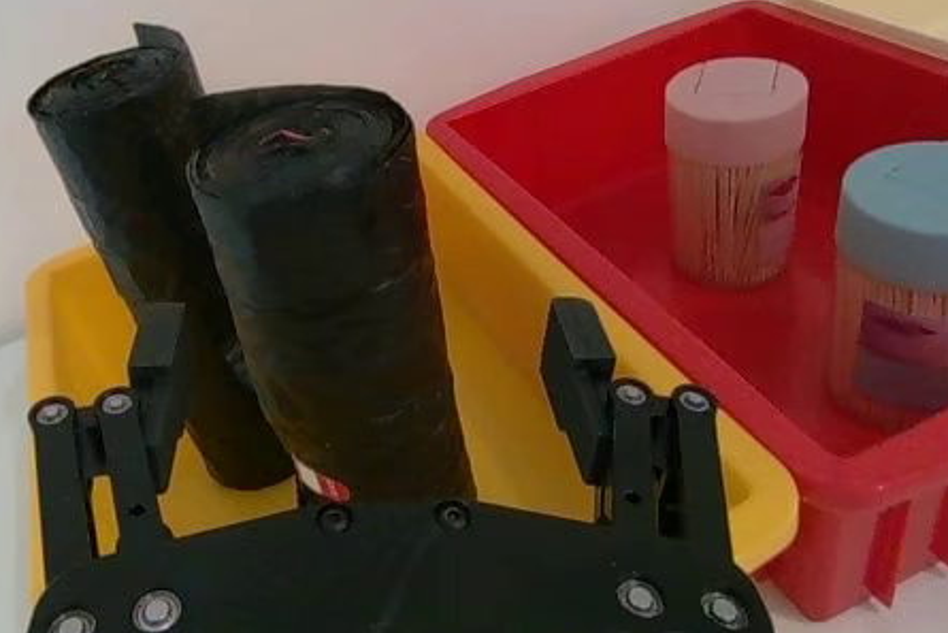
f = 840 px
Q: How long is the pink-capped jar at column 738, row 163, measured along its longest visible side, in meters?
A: Around 0.085 meters
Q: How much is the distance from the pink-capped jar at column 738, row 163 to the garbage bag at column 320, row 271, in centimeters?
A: Around 19.1 centimeters
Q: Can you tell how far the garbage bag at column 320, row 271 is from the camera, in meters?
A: Around 0.158 meters
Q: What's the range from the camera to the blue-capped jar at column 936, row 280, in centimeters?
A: Around 22.1 centimeters
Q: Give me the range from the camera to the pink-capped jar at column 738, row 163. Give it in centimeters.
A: Around 28.7 centimeters
